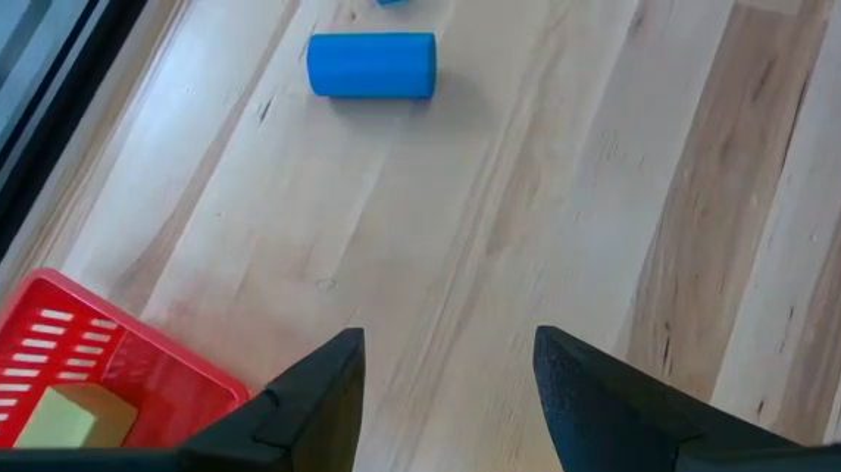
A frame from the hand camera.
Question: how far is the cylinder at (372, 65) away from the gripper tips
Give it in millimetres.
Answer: 173

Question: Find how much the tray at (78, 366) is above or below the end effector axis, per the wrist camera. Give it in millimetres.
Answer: down 68

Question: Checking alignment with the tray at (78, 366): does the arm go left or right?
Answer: left

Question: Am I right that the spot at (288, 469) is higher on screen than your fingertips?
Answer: no

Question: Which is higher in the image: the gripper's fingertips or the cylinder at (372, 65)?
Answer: the cylinder at (372, 65)

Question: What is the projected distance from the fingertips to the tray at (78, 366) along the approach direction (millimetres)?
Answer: 103

